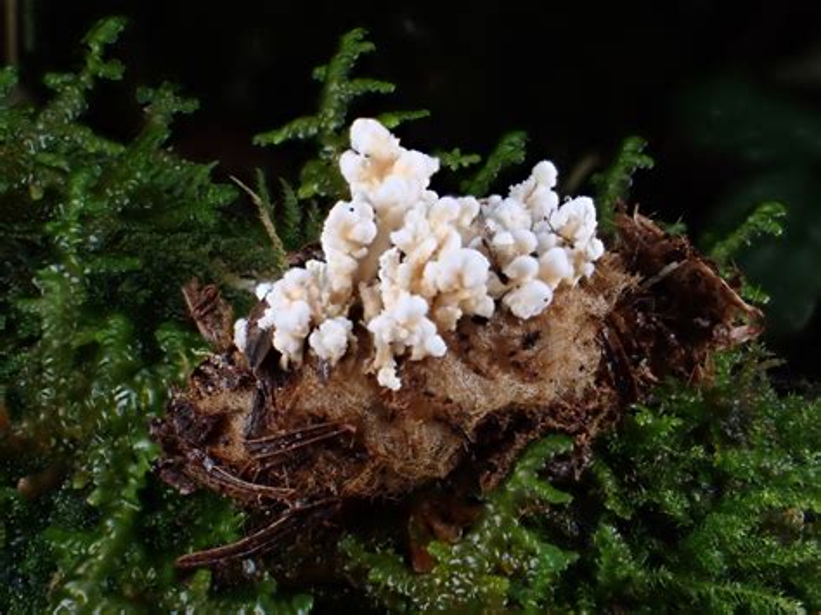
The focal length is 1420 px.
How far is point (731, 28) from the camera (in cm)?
14.8
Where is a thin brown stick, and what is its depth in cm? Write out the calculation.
Pixel: (252, 539)
Opposite edges: (177, 567), (335, 501)
Size in the image = sqrt((335 - 177)**2 + (567 - 501)**2) = 171 px
Physical size ~ 1.3 cm
Distance = focal length * physical size / size in the image = 1420 * 1.3 / 171 = 10.8 cm
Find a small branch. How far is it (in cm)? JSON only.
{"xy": [265, 222], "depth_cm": 12.1}
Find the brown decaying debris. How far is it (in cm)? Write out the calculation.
Pixel: (444, 397)
Opposite edges: (163, 470), (745, 304)
Size in the image = sqrt((745 - 163)**2 + (470 - 304)**2) = 605 px
Physical size ~ 4.4 cm
Distance = focal length * physical size / size in the image = 1420 * 4.4 / 605 = 10.3 cm
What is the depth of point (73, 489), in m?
0.114
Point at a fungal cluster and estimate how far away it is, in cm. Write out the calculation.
Pixel: (421, 258)
Opposite edges: (238, 321), (594, 210)
Size in the image = sqrt((594 - 238)**2 + (321 - 210)**2) = 373 px
Physical size ~ 2.6 cm
Distance = focal length * physical size / size in the image = 1420 * 2.6 / 373 = 9.9 cm
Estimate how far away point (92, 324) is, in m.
0.117
